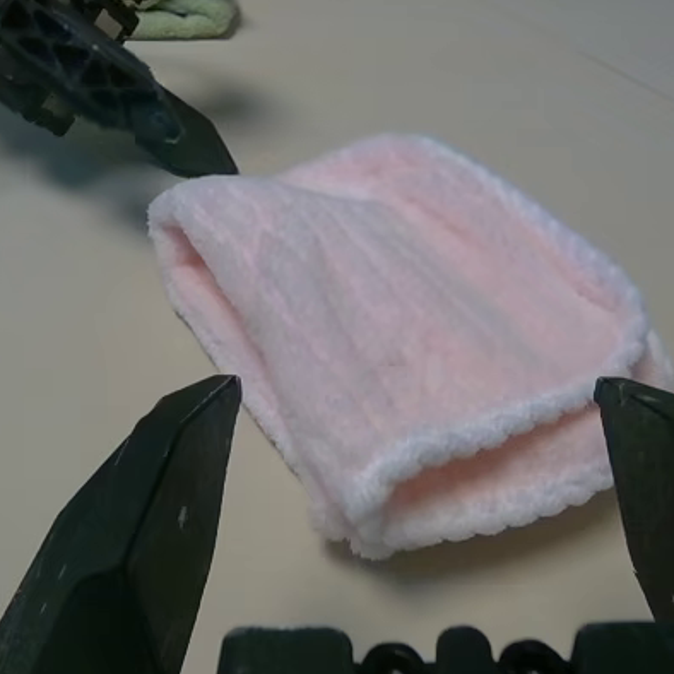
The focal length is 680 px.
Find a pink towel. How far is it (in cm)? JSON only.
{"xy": [416, 325], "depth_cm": 22.8}
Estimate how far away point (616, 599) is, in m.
0.209
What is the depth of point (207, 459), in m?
0.107
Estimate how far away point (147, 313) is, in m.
0.288
